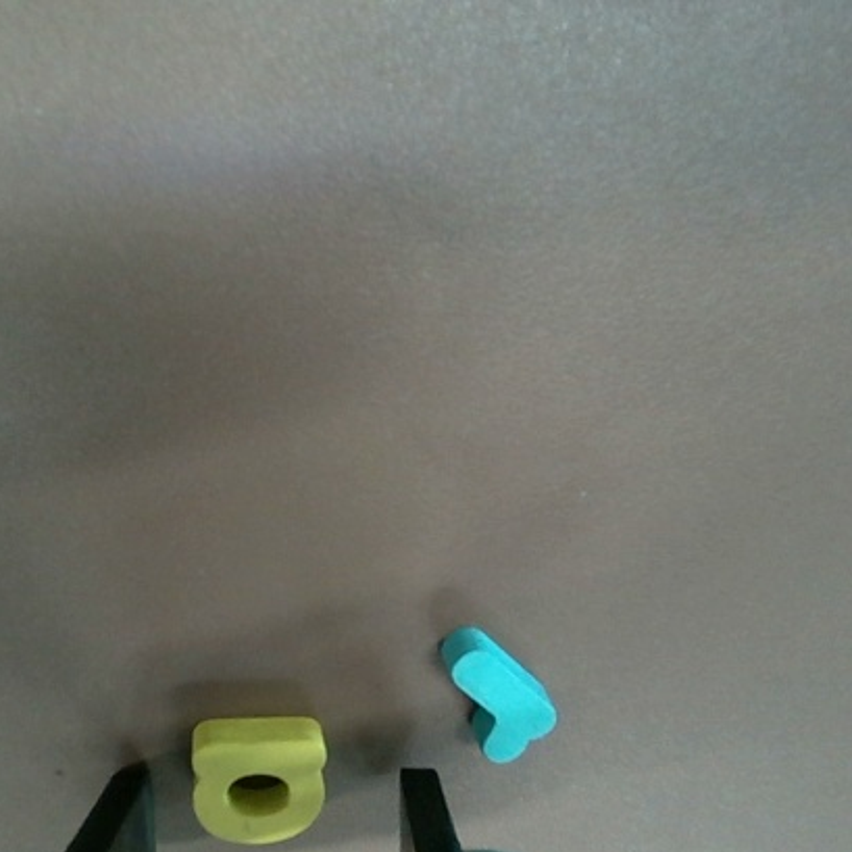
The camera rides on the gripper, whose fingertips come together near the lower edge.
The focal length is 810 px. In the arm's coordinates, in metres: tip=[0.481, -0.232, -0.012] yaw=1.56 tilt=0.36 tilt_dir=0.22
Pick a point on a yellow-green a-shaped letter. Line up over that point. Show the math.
Yellow-green a-shaped letter: at (259, 780)
Where the gripper would land: (276, 814)
Error right in the image ≈ -0.002 m
Error up in the image ≈ 0.013 m
Image right, in the arm's axes = (cos(yaw), sin(yaw)) = (cos(1.56), sin(1.56)) = (0.011, 1.000)
Image up, in the arm's axes = (-sin(yaw), cos(yaw)) = (-1.000, 0.011)
Move = error right × image right + error up × image up = -0.002 × (0.011, 1.000) + 0.013 × (-1.000, 0.011) = (-0.013, -0.002) m
New position = tip + move = (0.481, -0.232) + (-0.013, -0.002) = (0.468, -0.234) m
Distance to move = √((-0.013)² + (-0.002)²) = 0.013 m
Lined up to begin with (within 0.02 m)? 0.013 < 0.02, so yes
